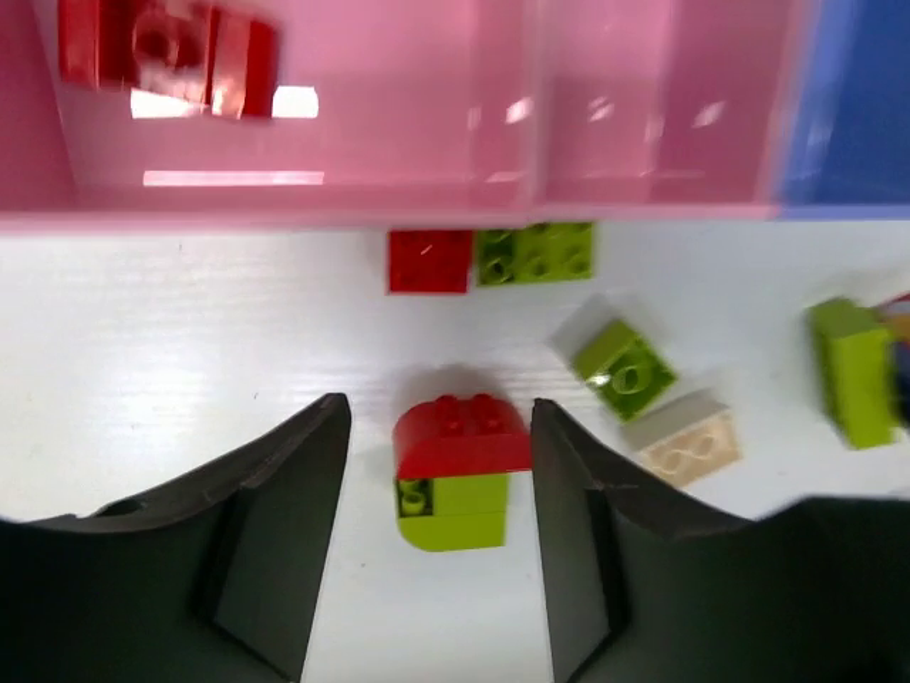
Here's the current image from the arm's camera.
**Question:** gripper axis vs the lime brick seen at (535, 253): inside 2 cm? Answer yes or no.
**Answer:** no

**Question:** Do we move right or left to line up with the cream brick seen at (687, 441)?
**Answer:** Looks like right.

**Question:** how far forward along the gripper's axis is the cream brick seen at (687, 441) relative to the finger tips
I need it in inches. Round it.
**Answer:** 2 in from the fingertips.

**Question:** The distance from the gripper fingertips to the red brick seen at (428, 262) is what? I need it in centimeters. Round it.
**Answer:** 8 cm away.

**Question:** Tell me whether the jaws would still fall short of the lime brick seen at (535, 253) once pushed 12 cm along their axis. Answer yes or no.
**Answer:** no

